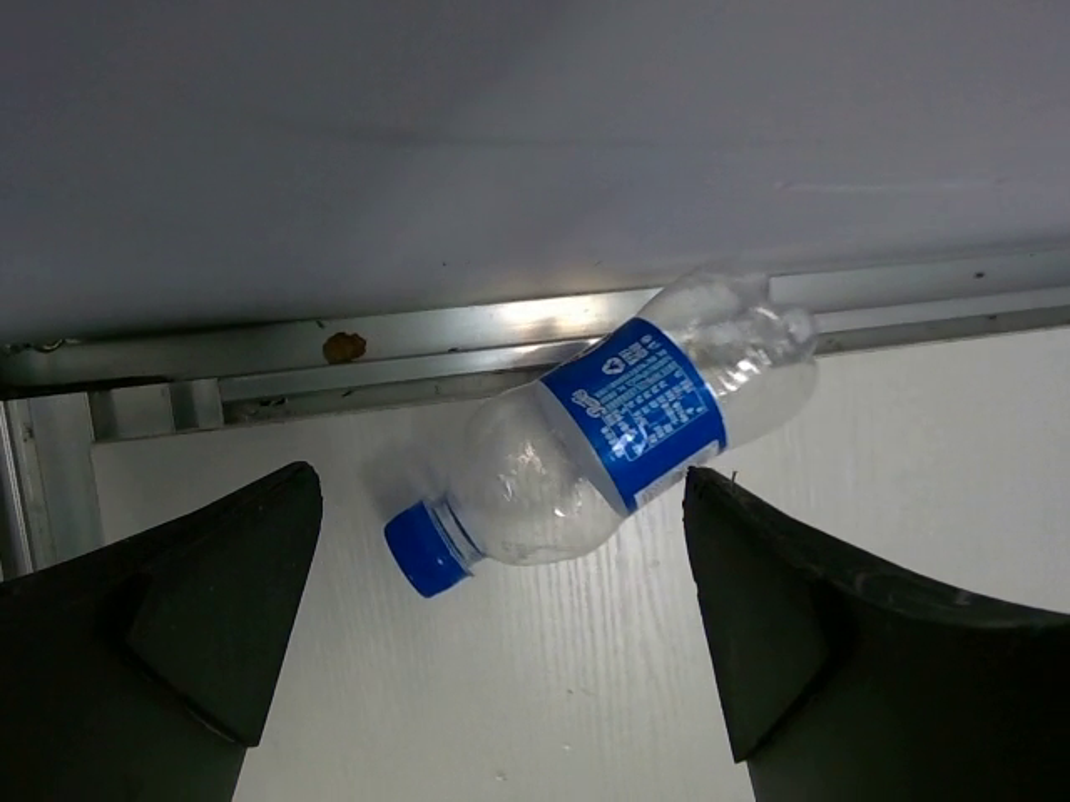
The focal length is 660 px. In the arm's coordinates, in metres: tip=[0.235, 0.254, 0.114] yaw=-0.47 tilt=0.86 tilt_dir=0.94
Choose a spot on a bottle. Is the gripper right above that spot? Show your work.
Bottle: at (562, 455)
Going straight down, the gripper lands at: (468, 450)
Error right in the picture ≈ 0.028 m
Error up in the picture ≈ 0.000 m
Picture right, in the arm's axes = (cos(yaw), sin(yaw)) = (cos(-0.47), sin(-0.47)) = (0.892, -0.453)
Picture up, in the arm's axes = (-sin(yaw), cos(yaw)) = (0.453, 0.892)
Move = error right × picture right + error up × picture up = 0.028 × (0.892, -0.453) + 0.000 × (0.453, 0.892) = (0.025, -0.013) m
Goal = tip + move = (0.235, 0.254) + (0.025, -0.013) = (0.260, 0.241) m
Length of the move = √(0.025² + (-0.013)²) = 0.028 m
Lined up (within 0.02 m)? 0.028 ≥ 0.02, so no
